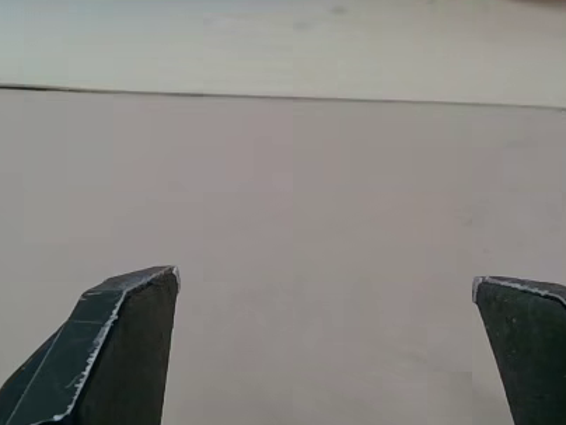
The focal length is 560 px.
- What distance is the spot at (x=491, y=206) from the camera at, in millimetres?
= 201
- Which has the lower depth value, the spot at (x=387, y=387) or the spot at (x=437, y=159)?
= spot at (x=387, y=387)
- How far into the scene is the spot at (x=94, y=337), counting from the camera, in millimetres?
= 67
